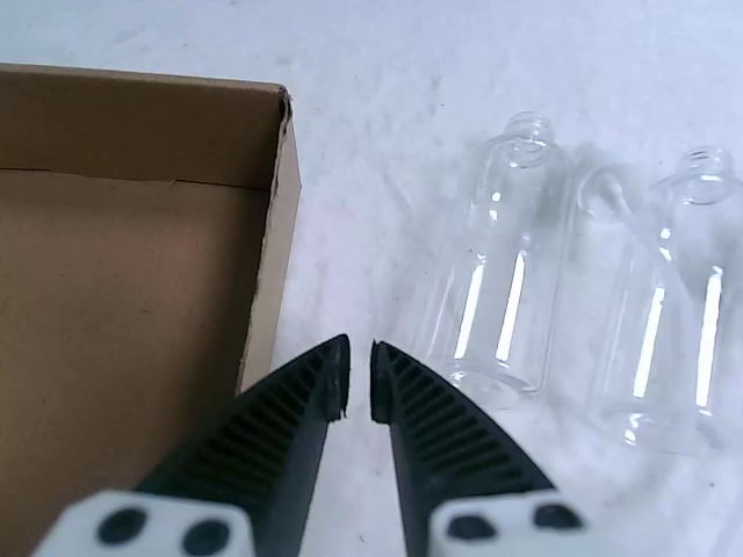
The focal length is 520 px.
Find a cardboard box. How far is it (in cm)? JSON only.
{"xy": [151, 186], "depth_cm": 21.9}
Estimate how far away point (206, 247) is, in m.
0.208
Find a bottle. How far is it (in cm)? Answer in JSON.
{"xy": [483, 331], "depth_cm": 19.4}
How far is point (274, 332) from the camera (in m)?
0.186
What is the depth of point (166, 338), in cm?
19.0
